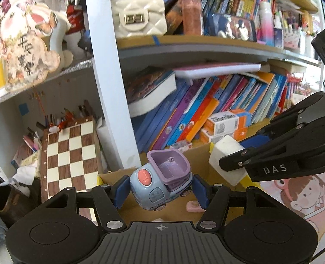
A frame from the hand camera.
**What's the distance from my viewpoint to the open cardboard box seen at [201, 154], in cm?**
Looks like 32.2 cm.

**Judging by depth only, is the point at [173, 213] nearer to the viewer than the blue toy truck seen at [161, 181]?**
No

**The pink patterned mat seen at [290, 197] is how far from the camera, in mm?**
That's 276 mm.

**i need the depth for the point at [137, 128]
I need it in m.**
It's roughly 0.400 m from the lens.

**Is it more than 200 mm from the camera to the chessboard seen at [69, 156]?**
Yes

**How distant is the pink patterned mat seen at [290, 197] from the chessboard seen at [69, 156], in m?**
roughly 0.526 m

